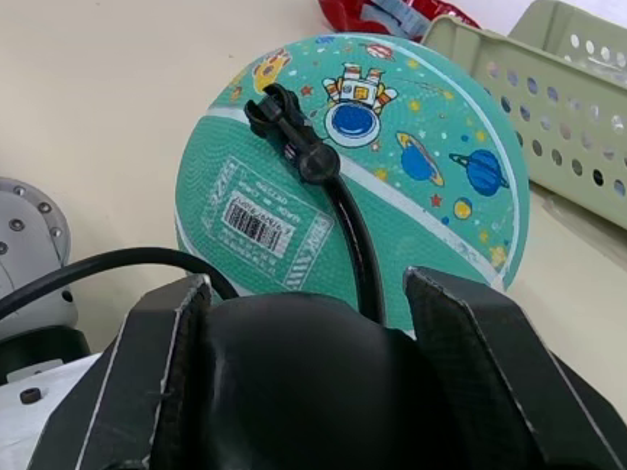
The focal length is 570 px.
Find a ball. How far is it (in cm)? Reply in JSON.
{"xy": [433, 167], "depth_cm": 21.6}
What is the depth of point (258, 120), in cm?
19.6
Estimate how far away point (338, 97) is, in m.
0.223
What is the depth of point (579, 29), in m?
0.628
